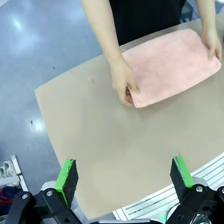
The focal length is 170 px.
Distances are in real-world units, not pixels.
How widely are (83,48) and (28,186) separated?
1.616 m

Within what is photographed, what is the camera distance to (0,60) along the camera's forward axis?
6.325 ft

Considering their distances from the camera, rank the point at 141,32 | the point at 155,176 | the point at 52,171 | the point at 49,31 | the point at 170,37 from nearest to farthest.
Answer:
the point at 155,176
the point at 170,37
the point at 141,32
the point at 52,171
the point at 49,31

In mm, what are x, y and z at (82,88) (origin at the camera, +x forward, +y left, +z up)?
(687, 123, 95)

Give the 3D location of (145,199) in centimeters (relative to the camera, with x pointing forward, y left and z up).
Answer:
(69.4, -14.9, -39.9)

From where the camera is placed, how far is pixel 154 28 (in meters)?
0.703

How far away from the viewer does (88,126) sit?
2.130 feet

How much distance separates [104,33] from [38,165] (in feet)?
5.043

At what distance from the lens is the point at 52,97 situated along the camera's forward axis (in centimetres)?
69.7

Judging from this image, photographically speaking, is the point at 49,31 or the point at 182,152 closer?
the point at 182,152

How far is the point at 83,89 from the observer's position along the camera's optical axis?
68.5cm

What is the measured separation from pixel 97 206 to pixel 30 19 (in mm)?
2517

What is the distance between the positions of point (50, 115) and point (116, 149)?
0.304 meters

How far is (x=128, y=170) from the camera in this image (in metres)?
0.595

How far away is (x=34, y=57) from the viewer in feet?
6.033

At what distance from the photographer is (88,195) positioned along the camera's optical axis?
1.945ft

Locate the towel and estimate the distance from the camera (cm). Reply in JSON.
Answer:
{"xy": [173, 65], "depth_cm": 61.5}
